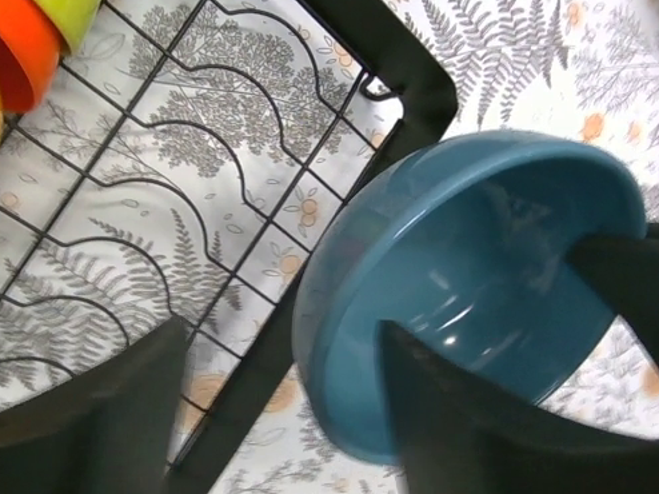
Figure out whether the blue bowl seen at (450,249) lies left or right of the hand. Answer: right
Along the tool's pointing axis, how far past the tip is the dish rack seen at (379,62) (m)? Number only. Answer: 0.188
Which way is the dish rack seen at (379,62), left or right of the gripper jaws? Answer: right
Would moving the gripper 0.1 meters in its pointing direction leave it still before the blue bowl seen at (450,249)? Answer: no
